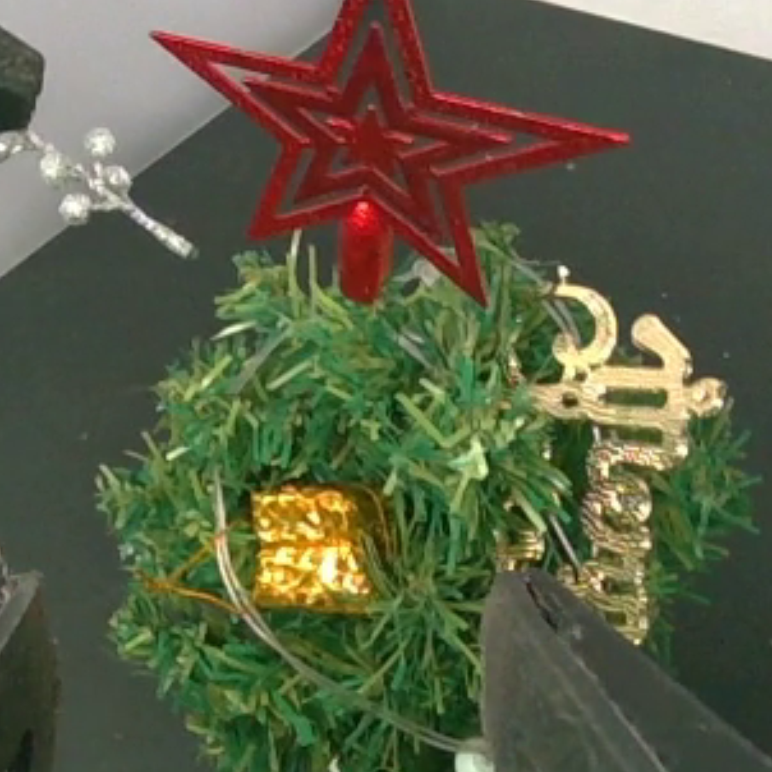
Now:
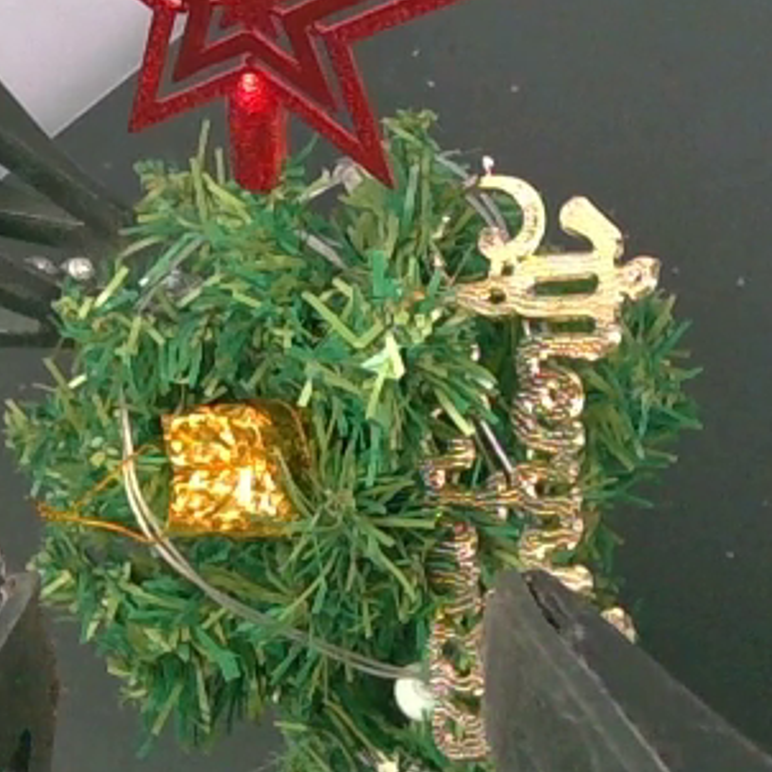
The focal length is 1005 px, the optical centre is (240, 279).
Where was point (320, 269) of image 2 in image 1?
[408, 368]
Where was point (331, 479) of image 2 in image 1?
[411, 564]
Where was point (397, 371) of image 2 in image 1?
[481, 472]
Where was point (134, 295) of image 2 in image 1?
[232, 380]
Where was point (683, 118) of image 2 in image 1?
[736, 205]
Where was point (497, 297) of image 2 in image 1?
[569, 401]
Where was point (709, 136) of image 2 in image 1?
[761, 224]
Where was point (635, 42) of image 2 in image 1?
[690, 127]
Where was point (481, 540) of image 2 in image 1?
hidden
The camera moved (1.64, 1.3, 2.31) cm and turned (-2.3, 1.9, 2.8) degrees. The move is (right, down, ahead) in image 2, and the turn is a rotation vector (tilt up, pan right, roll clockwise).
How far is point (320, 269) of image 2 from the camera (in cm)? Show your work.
Same point in image 1: (408, 368)
Lens distortion: small
With the camera's turn undone = (408, 368) rotated by (2.3, -1.9, -2.8) degrees = (377, 320)
Shift in x = 377 - 320 = 57 px
Pixels from centre = 377 - 240 = 137 px
Depth = (focal length * move right - pixels from centre * move ahead) / shift = (1005 * 1.64 - 137 * 2.31) / 57 = (1648.2 - 316.47) / 57 = 1331.73 / 57 = 23.4 cm
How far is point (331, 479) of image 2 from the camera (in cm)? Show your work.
Same point in image 1: (411, 564)
Lens distortion: small
With the camera's turn undone = (411, 564) rotated by (2.3, -1.9, -2.8) degrees = (388, 512)
Shift in x = 388 - 331 = 57 px
Pixels from centre = 388 - 240 = 148 px
Depth = (focal length * move right - pixels from centre * move ahead) / shift = (1005 * 1.64 - 148 * 2.31) / 57 = (1648.2 - 341.88) / 57 = 1306.32 / 57 = 22.9 cm
